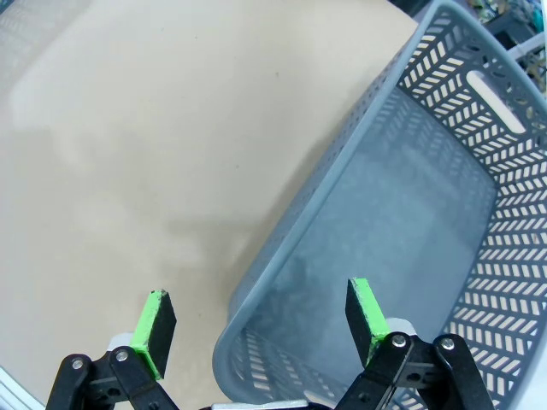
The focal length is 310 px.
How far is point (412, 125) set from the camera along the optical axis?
290 millimetres

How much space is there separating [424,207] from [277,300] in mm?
168

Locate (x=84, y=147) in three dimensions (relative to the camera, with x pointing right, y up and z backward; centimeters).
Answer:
(-16.5, 5.7, -23.2)

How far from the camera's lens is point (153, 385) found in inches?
2.97

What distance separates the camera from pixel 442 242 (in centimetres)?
28.1

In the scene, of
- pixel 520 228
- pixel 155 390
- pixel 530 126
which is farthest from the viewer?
pixel 520 228

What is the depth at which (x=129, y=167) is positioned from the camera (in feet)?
0.782

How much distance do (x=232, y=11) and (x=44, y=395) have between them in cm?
42.6

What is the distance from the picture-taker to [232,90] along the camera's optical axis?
26.3 cm

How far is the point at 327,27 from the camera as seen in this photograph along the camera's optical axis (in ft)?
0.957

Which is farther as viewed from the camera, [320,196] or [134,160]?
[134,160]

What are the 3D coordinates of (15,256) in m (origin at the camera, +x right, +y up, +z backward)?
(-0.232, -0.040, -0.208)

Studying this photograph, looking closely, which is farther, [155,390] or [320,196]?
[320,196]

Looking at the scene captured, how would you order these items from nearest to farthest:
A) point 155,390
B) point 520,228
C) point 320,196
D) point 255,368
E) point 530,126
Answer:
point 155,390, point 320,196, point 255,368, point 530,126, point 520,228

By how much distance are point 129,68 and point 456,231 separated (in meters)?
0.363

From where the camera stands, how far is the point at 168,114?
250 millimetres

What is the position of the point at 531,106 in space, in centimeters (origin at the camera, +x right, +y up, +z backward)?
(23.4, 9.7, -19.8)

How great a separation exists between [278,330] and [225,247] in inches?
3.19

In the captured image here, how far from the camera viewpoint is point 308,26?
0.942ft

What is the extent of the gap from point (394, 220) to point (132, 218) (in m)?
0.230

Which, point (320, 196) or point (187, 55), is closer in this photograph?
point (320, 196)

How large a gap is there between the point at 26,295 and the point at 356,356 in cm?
30.4

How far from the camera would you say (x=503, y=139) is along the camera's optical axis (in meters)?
0.252
